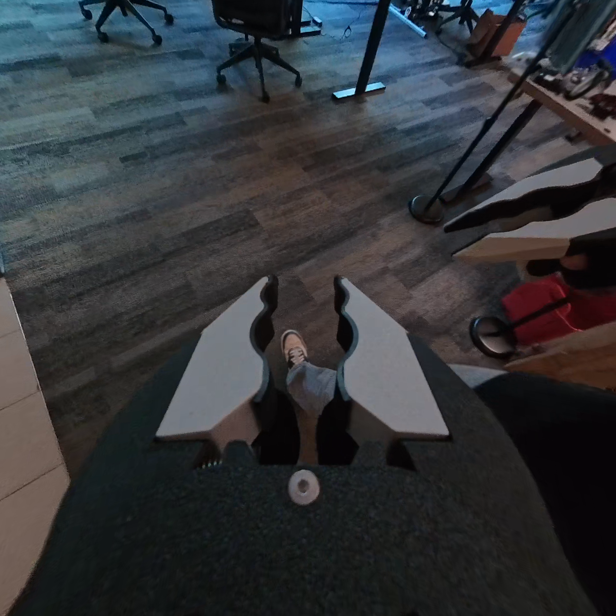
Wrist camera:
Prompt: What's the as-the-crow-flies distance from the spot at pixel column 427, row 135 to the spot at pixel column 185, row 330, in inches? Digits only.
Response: 95.1

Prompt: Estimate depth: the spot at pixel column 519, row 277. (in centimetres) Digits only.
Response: 164.6

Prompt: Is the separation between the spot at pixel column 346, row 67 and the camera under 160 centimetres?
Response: No

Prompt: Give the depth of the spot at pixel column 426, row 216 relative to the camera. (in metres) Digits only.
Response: 1.720

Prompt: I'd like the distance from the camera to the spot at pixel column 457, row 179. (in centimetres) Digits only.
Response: 198.8

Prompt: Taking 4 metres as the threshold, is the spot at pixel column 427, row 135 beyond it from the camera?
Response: No

